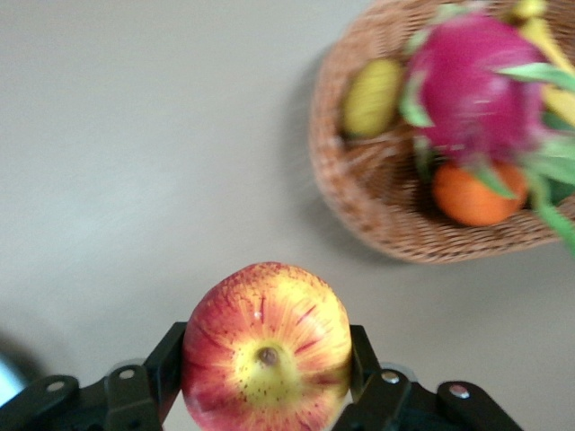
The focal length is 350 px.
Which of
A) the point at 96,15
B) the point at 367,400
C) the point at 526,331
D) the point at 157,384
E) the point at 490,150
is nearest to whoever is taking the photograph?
the point at 367,400

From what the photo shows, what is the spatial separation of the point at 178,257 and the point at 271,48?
231mm

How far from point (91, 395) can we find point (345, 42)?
0.283 metres

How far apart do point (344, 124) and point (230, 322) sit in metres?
0.226

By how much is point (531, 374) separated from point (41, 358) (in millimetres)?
571

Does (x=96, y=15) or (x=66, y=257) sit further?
(x=66, y=257)

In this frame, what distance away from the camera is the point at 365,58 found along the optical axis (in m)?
0.303

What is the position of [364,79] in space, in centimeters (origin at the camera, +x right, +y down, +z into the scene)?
(6.1, -11.5, 28.5)

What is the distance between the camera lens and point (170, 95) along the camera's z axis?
13.23 inches

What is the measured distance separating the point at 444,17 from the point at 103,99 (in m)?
0.311

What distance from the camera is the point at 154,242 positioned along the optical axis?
36.1 cm

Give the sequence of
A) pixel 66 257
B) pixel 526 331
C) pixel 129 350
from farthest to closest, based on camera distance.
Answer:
pixel 526 331 > pixel 129 350 > pixel 66 257

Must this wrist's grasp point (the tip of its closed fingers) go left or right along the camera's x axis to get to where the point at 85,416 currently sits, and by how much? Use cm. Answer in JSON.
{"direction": "left", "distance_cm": 4.9}

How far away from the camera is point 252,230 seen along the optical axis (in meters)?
0.367

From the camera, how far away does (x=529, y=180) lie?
278 mm

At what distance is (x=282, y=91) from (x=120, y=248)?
23.0 centimetres

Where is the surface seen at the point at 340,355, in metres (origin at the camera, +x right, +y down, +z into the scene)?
(0.018, 0.049, 0.125)

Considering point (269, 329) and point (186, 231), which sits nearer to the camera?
point (269, 329)

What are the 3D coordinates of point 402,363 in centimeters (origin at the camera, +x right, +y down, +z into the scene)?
(13.3, 17.1, 41.0)

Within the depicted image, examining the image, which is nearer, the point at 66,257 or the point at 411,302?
the point at 66,257

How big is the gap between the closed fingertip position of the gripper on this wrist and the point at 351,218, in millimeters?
167

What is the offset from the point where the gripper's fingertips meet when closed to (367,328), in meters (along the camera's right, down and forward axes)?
(0.098, 0.063, 0.234)

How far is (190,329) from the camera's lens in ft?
0.431

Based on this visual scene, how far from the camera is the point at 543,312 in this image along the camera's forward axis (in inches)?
16.29

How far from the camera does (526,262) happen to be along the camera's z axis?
40.0 centimetres

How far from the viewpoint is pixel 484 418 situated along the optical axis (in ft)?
0.299

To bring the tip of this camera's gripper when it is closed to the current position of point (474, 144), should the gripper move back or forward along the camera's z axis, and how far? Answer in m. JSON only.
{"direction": "forward", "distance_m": 0.099}
